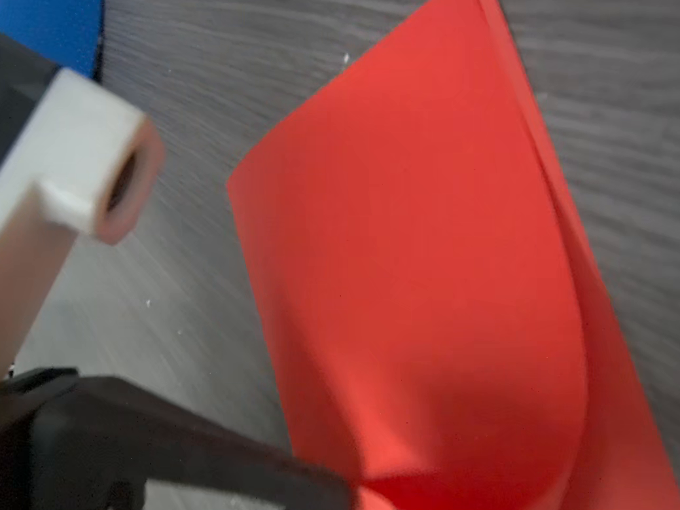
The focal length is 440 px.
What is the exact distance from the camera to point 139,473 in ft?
0.30

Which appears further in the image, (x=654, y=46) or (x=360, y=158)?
(x=360, y=158)

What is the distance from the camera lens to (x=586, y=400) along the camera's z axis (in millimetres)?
83

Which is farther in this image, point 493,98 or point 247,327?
point 247,327

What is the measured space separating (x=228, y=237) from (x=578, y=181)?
0.403ft

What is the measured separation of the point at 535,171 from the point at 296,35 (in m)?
0.09

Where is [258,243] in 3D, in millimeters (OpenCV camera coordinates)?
(-29, -3, 157)

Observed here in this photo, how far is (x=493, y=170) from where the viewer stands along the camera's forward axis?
99mm

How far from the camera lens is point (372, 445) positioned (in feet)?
0.39

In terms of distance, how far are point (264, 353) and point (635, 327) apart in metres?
0.11

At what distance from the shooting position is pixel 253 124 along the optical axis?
162mm

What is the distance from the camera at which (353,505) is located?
4.72 inches

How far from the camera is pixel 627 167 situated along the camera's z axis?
3.24 inches

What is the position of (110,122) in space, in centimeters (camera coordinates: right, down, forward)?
(-5.2, -2.8, 10.1)

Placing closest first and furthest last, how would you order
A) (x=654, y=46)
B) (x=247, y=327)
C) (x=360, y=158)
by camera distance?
(x=654, y=46)
(x=360, y=158)
(x=247, y=327)

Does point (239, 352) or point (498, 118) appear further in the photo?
point (239, 352)

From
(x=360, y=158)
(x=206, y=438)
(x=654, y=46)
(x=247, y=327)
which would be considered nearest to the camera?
(x=654, y=46)

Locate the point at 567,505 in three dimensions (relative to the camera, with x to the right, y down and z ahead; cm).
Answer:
(4.5, 4.6, 8.4)

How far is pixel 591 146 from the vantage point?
0.09 metres

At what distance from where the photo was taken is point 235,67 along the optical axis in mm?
172

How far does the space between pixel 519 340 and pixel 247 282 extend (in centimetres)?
10.1

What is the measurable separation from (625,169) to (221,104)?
0.468ft

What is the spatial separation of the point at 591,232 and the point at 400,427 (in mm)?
62
